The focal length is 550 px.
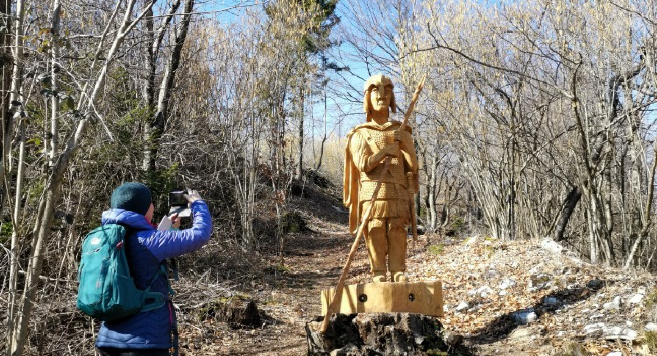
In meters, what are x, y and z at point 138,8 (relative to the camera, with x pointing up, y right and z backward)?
(2.85, -3.20, -9.23)

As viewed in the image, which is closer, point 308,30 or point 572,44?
point 572,44

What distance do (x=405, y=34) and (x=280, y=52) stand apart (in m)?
3.18

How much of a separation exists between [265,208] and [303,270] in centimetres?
151

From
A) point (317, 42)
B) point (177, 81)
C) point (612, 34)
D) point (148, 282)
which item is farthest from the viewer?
point (317, 42)

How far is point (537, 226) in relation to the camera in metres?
9.80

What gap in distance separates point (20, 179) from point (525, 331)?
15.5ft

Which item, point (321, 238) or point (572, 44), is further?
point (321, 238)

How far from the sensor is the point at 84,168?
582 centimetres

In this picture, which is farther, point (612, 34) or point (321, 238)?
point (321, 238)

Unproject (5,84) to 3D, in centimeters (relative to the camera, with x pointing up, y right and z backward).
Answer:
(63, -216, -367)

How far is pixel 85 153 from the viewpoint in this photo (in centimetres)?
496

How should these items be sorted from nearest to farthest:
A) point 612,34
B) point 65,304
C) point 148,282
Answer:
point 148,282 → point 65,304 → point 612,34

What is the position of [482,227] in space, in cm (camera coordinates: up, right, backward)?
(-138, 428, -1523)

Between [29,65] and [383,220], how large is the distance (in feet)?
10.7

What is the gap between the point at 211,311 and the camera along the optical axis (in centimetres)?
663

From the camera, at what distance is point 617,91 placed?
26.2 ft

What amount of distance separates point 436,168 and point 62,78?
12.9m

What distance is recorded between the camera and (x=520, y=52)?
30.8ft

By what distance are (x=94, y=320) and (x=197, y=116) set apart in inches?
229

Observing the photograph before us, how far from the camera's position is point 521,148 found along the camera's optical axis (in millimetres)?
10164

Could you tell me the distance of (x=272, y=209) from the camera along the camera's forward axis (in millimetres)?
11734

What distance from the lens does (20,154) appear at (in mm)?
3719
